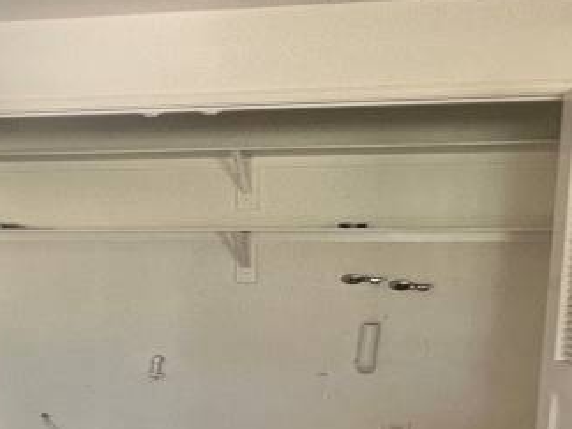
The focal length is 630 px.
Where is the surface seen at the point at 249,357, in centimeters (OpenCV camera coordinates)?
(-21, 80, 349)

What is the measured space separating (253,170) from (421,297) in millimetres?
1110

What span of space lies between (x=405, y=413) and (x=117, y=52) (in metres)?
2.37

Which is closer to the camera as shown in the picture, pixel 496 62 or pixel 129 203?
pixel 496 62

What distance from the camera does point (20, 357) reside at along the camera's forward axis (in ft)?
11.4

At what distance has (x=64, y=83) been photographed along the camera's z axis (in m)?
2.42

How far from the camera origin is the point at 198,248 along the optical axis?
3.50 meters

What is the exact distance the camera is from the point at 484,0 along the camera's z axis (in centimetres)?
245

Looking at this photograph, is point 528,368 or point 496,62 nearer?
point 496,62

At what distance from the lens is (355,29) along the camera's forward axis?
2.45 metres

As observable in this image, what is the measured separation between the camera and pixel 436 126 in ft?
11.2

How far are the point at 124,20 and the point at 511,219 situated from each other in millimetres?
2180

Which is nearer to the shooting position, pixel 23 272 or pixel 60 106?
pixel 60 106

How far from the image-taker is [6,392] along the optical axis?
11.4ft

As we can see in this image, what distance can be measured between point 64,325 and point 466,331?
86.8 inches

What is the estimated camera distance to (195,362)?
11.5ft

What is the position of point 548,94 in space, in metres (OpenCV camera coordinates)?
(0.85, -0.39, 2.44)

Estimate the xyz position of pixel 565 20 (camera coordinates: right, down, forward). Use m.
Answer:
(0.90, -0.63, 2.46)

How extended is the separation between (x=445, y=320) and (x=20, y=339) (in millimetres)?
2389

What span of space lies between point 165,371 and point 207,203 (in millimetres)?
986

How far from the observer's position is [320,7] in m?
2.45
